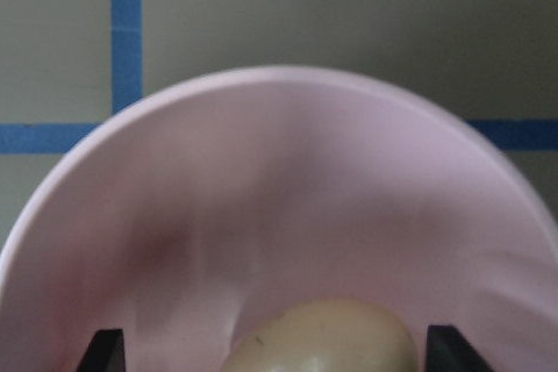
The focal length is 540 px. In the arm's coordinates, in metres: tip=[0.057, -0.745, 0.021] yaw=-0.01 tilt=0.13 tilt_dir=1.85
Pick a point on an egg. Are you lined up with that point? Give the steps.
Egg: at (334, 363)
Going straight down, the gripper lands at: (271, 344)
Gap right in the image ≈ 0.016 m
Gap up in the image ≈ 0.002 m
Image right, in the arm's axes = (cos(yaw), sin(yaw)) = (cos(-0.01), sin(-0.01)) = (1.000, -0.010)
Image up, in the arm's axes = (-sin(yaw), cos(yaw)) = (0.010, 1.000)
Move = gap right * image right + gap up * image up = 0.016 * (1.000, -0.010) + 0.002 * (0.010, 1.000) = (0.016, 0.002) m
New position = tip + move = (0.057, -0.745) + (0.016, 0.002) = (0.073, -0.743) m
Distance to move = sqrt(0.016^2 + 0.002^2) = 0.016 m
Lined up (within 0.02 m)? 0.016 < 0.02, so yes
